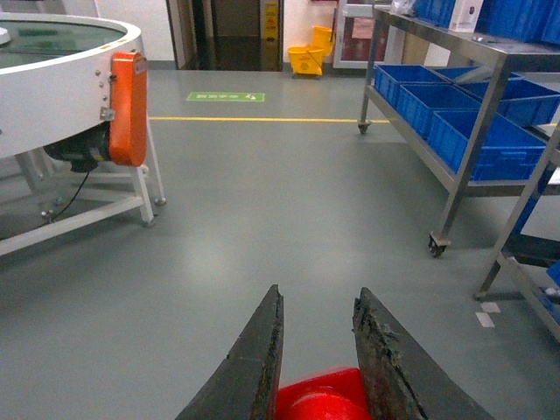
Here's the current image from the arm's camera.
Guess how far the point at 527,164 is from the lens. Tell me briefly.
1.44 metres or so.

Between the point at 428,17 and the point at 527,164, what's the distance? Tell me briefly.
Somewhere around 1.04 metres.

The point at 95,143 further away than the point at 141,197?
no

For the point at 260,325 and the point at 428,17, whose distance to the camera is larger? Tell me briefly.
Farther: the point at 428,17

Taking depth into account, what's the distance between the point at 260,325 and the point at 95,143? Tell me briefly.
Just about 1.52 metres.

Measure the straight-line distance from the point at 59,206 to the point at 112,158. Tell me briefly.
0.64 metres

